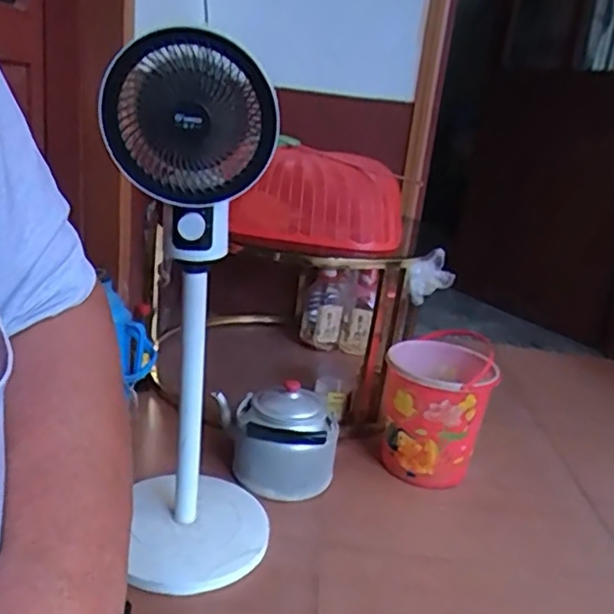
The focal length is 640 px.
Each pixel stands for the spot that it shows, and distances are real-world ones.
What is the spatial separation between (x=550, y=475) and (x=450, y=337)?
0.385 m

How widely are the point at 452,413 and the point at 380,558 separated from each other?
322mm

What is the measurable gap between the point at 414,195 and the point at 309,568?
1135 millimetres

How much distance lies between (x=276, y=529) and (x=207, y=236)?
579 millimetres

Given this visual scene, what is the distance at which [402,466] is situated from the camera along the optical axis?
1.404m

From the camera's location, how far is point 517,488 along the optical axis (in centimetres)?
139.5

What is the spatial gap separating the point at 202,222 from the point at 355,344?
1.118 metres

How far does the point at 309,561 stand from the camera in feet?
3.638

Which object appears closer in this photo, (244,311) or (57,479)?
(57,479)

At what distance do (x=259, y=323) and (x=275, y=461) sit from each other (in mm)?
840

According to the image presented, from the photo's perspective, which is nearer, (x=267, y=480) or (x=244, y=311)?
(x=267, y=480)

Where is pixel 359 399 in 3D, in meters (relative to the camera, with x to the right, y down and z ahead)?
(0.129, 0.226, 1.568)

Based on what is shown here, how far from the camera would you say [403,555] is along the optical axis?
47.30 inches

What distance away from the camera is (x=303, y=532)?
1.182 meters

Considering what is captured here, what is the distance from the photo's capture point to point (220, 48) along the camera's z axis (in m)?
0.753

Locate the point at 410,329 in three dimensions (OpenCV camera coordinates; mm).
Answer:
(241, 52, 1502)

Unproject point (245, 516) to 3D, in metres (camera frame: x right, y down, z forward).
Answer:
(-0.113, 0.383, 1.173)

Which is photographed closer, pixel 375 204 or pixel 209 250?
pixel 209 250

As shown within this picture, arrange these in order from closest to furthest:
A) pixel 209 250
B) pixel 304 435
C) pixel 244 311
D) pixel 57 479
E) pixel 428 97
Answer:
pixel 57 479 → pixel 209 250 → pixel 304 435 → pixel 428 97 → pixel 244 311

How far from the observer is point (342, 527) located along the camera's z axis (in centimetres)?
123.7

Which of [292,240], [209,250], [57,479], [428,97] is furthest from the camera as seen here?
[428,97]

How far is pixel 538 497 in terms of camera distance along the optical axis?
1.397 metres

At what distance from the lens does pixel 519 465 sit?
145.8cm
